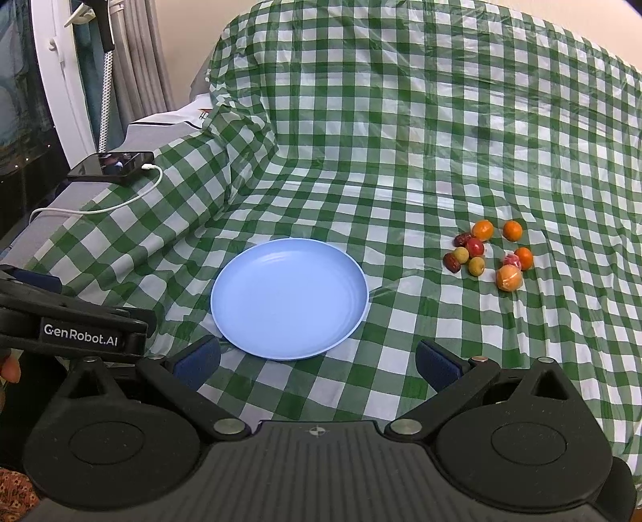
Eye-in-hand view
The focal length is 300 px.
From where the picture was taken, the plate near (225,317) is about 35.3 centimeters away.
Of the point at (472,140) and the fruits near (474,247), the one nearer the lens is the fruits near (474,247).
The point at (569,200) has a depth from the camera of 46.5 centimeters.
Seen from the camera, of the point at (509,468) and the phone near (112,167) the further one is the phone near (112,167).
The distance between the lens and the point at (427,209) is 51.6 centimeters.
In camera coordinates, the point at (389,262) has a depth of 43.2 centimeters.
